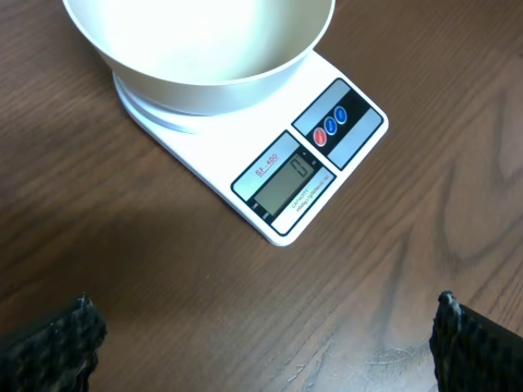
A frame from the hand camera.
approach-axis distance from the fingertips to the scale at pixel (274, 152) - 7.5 inches
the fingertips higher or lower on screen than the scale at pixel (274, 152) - lower
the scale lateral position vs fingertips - right 0.1 inches
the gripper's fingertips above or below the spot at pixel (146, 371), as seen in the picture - above
